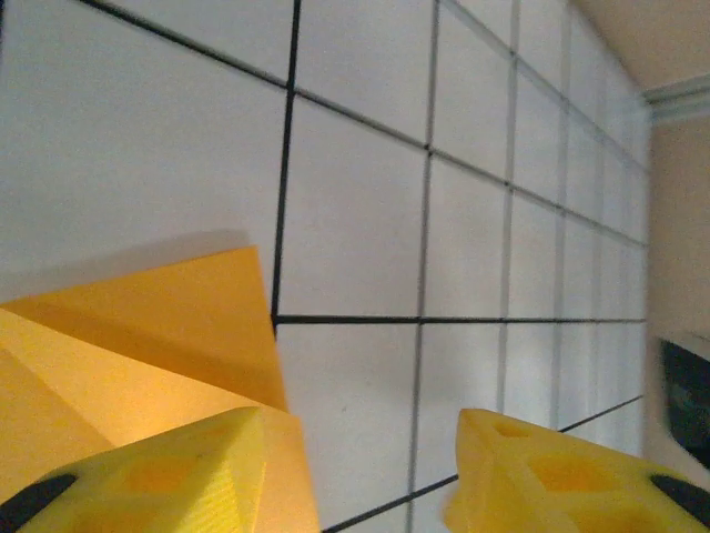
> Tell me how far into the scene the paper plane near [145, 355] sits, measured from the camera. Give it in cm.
14.9 centimeters
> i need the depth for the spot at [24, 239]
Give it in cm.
12.7 centimeters
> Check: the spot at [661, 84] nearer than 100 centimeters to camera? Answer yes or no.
yes
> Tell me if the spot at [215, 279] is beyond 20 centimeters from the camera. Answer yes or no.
no
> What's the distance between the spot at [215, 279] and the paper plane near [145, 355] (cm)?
3.6 centimeters
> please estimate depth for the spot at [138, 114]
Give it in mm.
148 millimeters
